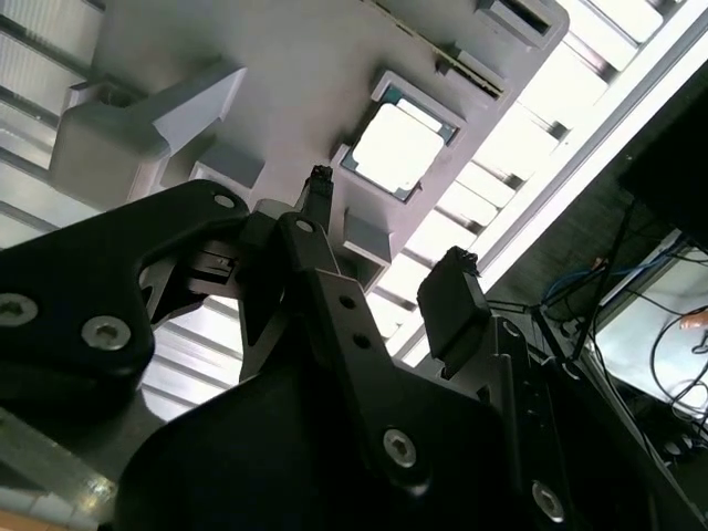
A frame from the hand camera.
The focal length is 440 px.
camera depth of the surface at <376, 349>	8 cm
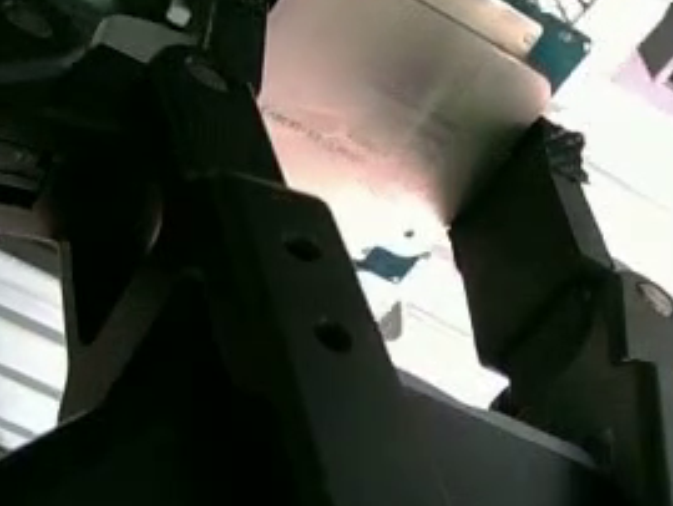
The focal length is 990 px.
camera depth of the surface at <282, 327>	8 cm
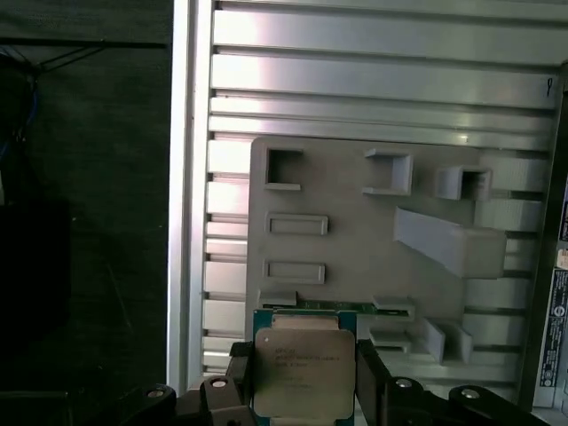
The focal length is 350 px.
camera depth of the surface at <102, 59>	114 cm
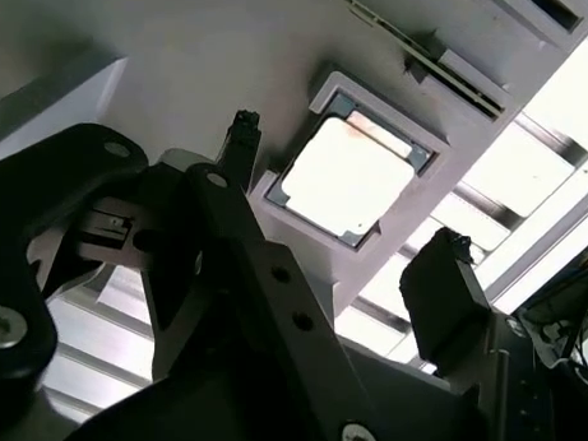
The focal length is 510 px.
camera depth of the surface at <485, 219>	24 cm
